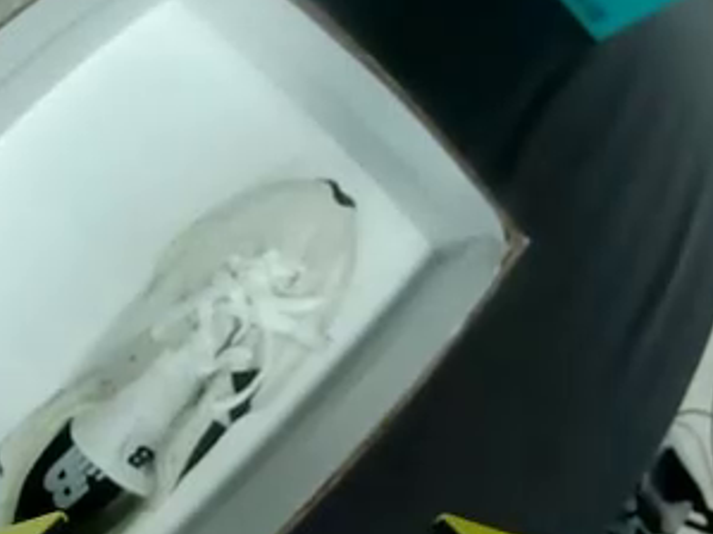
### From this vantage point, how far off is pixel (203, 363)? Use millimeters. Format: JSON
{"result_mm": 227}

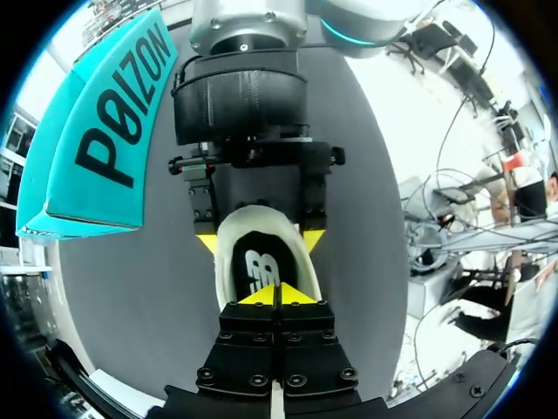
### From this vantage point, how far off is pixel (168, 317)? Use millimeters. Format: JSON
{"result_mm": 188}

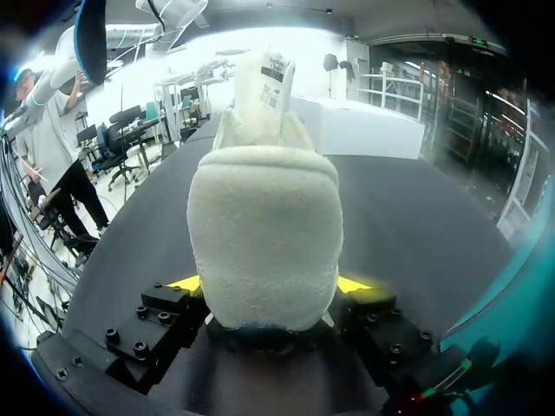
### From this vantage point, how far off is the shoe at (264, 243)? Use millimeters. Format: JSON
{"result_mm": 64}

